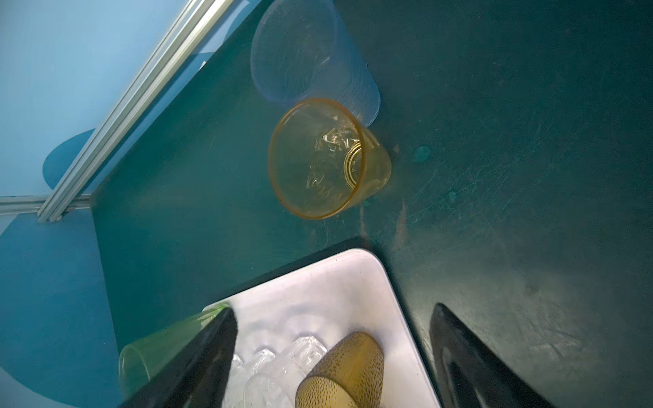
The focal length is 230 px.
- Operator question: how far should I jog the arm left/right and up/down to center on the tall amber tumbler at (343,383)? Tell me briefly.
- Move 15 mm right and 145 mm down.
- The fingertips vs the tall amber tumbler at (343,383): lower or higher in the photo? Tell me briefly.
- The fingertips are higher in the photo.
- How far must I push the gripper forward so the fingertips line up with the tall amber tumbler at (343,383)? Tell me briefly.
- Still 50 mm.
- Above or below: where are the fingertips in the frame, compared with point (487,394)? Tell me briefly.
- In the frame, the fingertips are above point (487,394).
